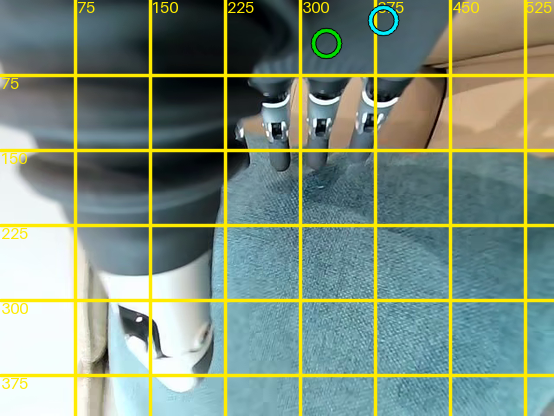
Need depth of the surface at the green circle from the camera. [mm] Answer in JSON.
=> {"answer_mm": 65}
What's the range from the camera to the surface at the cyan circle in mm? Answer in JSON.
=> {"answer_mm": 59}
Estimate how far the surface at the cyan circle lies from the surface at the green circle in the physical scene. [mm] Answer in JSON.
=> {"answer_mm": 13}
